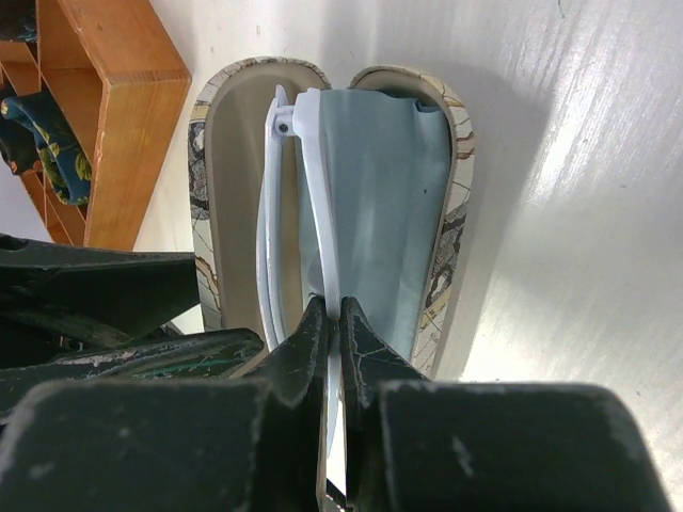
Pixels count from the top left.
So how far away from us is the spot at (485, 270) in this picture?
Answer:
5.9 inches
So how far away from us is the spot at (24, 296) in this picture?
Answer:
5.7 inches
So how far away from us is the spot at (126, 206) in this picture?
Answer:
13.5 inches
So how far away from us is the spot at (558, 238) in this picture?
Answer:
5.0 inches
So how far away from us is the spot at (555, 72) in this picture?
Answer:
4.5 inches
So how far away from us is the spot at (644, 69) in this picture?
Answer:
4.0 inches
